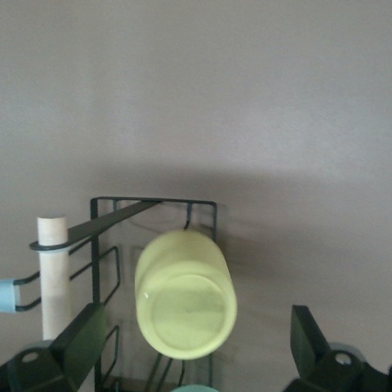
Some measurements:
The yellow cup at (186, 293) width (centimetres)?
about 6.1 cm
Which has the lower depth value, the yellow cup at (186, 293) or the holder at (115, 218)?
the yellow cup
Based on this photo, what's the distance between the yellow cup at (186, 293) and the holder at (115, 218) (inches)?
about 3.3 in
